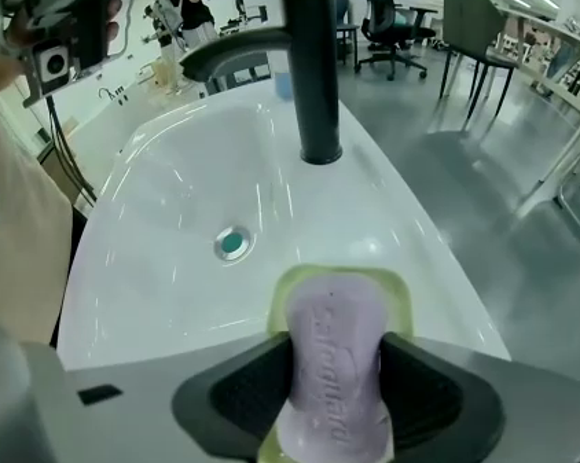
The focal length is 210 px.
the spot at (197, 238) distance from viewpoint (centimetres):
33.0
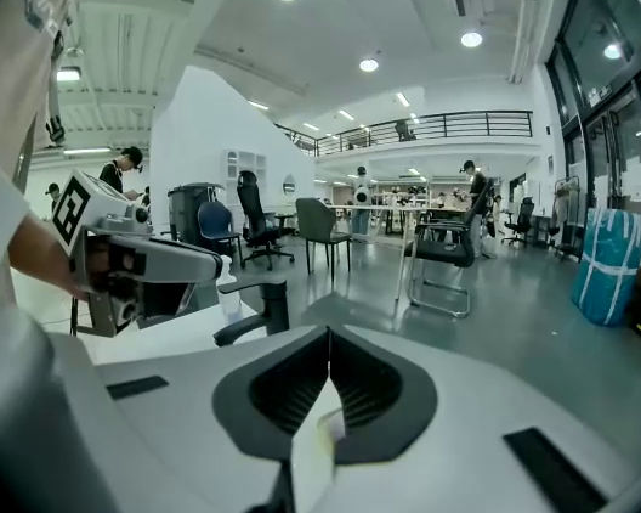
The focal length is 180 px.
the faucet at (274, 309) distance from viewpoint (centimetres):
27.7
